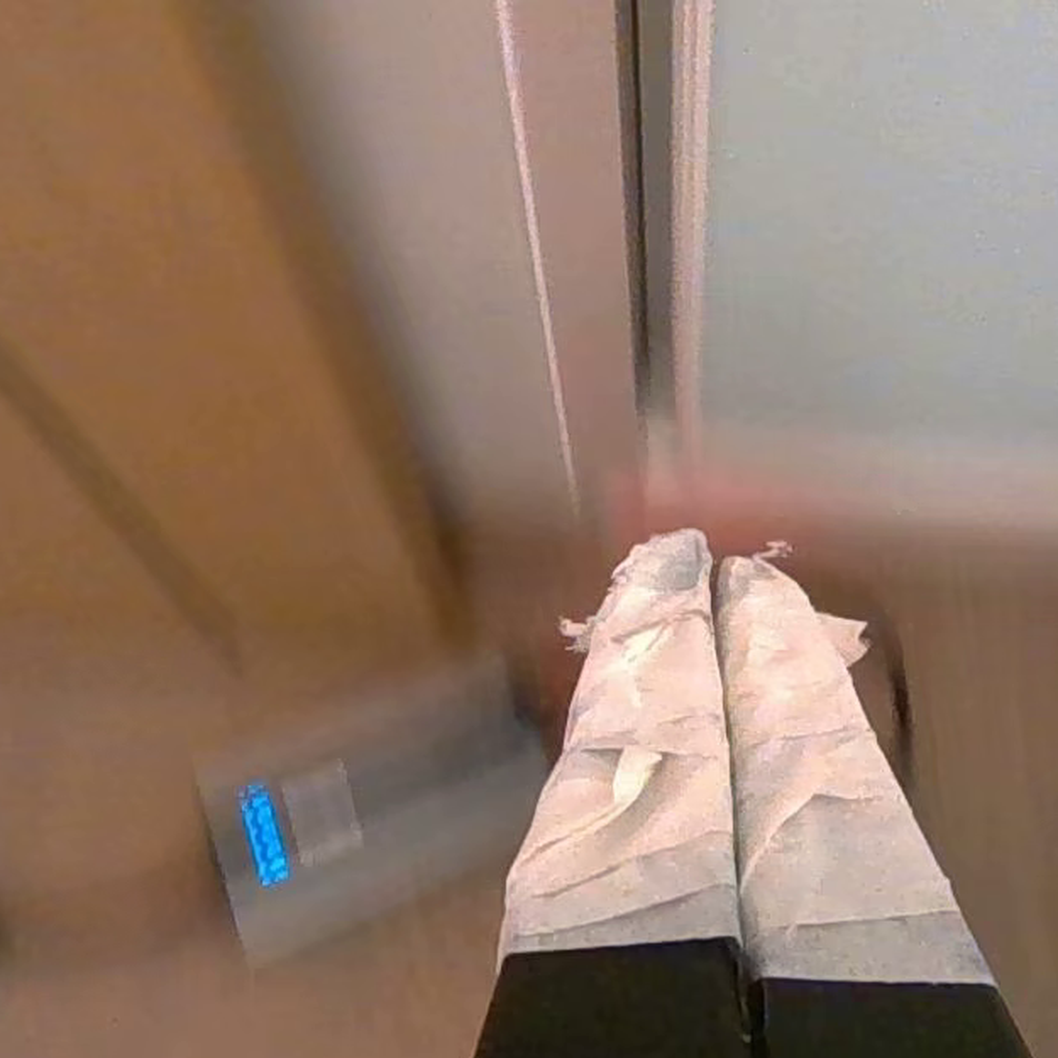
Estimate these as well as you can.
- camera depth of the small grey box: 681 mm
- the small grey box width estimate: 209 mm
